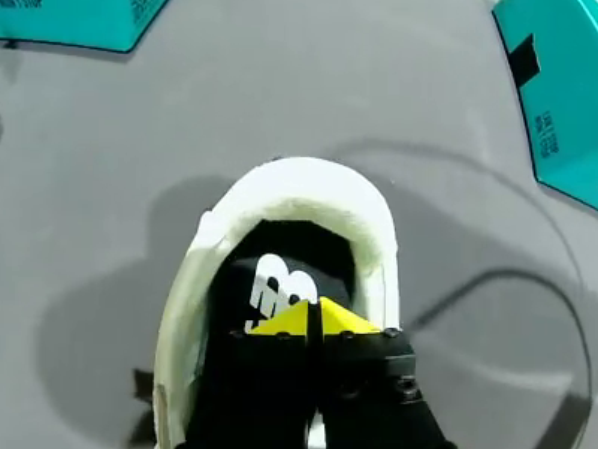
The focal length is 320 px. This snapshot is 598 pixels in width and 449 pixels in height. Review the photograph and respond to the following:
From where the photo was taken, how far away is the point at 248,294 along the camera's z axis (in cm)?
11.3

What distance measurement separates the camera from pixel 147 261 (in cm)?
17.5

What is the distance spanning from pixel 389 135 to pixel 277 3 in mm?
164

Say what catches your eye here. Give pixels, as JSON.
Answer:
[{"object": "insole", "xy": [278, 279]}]

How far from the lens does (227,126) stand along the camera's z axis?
20.5 cm

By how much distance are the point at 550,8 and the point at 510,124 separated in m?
0.166

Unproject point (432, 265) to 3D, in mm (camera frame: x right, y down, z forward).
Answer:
(95, 31, 212)

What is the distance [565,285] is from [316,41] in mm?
347

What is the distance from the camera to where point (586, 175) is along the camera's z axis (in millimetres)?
220

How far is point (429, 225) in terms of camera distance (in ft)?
0.719

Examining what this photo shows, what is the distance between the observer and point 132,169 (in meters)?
0.185

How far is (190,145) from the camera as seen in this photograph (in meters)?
0.197

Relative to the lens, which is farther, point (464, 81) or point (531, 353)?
point (464, 81)

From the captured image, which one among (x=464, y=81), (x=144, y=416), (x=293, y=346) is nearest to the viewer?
(x=293, y=346)

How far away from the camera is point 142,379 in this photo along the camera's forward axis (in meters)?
0.158

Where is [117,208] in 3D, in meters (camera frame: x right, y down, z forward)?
(-0.115, -0.007, 0.178)

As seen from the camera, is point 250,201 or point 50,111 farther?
point 50,111

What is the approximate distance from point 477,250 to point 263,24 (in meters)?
0.260
